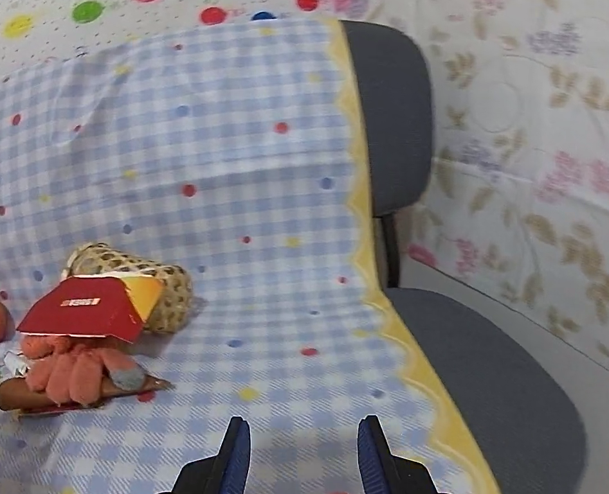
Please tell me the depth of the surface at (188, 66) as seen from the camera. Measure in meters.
Approx. 0.436 m.
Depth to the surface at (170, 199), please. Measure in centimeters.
Approx. 44.5 cm.
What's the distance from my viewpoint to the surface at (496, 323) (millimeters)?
Approx. 534 mm.
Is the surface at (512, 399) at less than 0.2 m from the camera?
No.
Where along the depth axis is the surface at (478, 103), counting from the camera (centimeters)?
Approx. 49.7 cm.
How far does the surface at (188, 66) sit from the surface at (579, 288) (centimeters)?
Approx. 54.2 cm.
